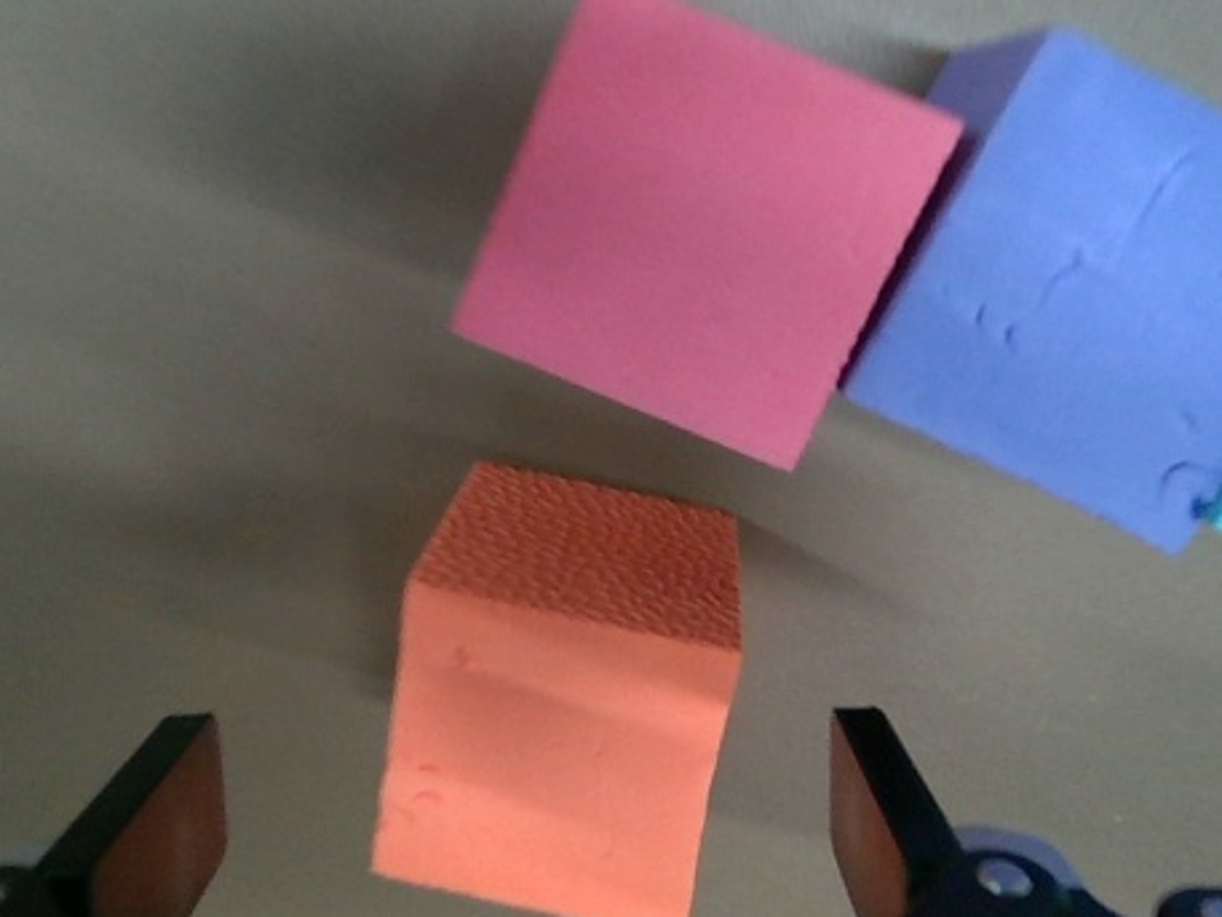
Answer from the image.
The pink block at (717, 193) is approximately six centimetres in width.
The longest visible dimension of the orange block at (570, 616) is eight centimetres.
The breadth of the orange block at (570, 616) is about six centimetres.
